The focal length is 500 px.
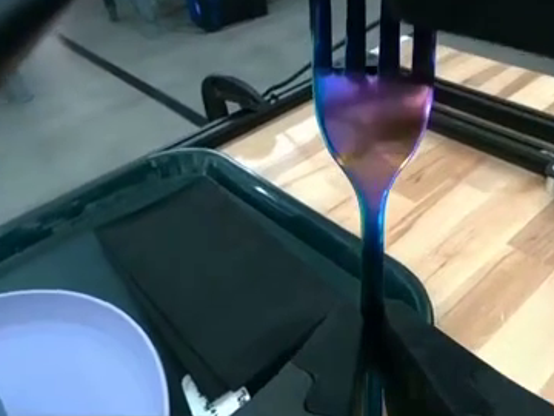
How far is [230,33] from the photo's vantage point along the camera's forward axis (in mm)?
3432

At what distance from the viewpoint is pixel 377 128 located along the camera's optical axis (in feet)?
0.32

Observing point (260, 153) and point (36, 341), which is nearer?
point (36, 341)

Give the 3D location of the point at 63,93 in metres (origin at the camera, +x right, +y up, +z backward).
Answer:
(-1.214, 0.656, -3.051)

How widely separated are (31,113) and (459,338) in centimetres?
299.9

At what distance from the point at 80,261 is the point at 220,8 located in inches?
129.86

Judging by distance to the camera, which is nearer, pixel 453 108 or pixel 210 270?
pixel 210 270

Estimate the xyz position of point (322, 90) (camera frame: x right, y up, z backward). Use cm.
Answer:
(0.9, 2.3, -9.7)

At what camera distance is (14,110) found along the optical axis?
2.95 metres

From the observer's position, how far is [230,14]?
3484mm

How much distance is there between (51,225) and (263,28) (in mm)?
3174

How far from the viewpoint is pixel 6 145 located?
103.47 inches

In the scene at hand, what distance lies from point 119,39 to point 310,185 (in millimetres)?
3535

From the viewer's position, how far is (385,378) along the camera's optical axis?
0.295ft

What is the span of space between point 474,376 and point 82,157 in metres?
2.54

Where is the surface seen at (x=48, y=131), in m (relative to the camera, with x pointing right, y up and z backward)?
(-1.149, 0.382, -2.689)

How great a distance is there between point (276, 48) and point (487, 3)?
10.468 feet

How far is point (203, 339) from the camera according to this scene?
1.120 ft

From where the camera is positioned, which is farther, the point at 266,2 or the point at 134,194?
the point at 266,2

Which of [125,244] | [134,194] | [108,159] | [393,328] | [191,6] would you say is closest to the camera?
[393,328]

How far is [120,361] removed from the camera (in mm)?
325

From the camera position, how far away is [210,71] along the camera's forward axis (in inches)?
117.29

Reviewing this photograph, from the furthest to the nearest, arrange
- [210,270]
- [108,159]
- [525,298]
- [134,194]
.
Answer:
1. [108,159]
2. [134,194]
3. [210,270]
4. [525,298]
